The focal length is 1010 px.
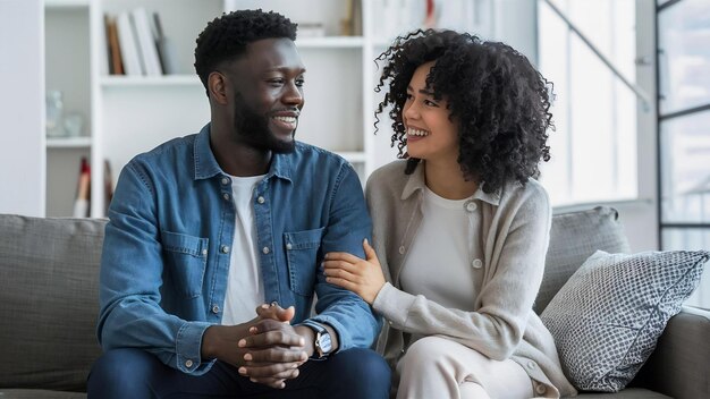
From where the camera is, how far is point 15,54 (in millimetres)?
3484

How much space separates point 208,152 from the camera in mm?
2156

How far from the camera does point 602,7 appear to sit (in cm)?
445

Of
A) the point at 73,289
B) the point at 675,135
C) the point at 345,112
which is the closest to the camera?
the point at 73,289

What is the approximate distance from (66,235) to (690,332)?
142 centimetres

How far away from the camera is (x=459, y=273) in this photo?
216cm

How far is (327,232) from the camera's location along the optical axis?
84.7 inches

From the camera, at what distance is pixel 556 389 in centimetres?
210

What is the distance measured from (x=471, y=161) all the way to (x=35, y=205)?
186 cm

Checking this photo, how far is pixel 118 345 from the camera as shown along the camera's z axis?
6.23 ft

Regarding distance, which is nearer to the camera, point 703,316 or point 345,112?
point 703,316

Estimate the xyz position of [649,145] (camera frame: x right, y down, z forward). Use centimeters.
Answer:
(110, -20, 381)

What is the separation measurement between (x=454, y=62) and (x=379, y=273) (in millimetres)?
474

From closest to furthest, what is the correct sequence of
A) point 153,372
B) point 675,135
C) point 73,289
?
point 153,372 → point 73,289 → point 675,135

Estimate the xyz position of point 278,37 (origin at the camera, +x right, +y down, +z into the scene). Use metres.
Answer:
(-0.16, -0.35, 2.18)

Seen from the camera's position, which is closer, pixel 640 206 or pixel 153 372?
pixel 153 372

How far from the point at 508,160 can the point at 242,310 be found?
2.11ft

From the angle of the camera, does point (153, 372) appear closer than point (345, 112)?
Yes

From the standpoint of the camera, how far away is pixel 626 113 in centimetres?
429

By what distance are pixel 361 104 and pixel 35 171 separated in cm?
155

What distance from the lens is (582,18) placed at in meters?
4.58

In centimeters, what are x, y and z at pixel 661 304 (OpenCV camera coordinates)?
(67, 23, 221)

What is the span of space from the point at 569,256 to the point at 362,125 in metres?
2.08
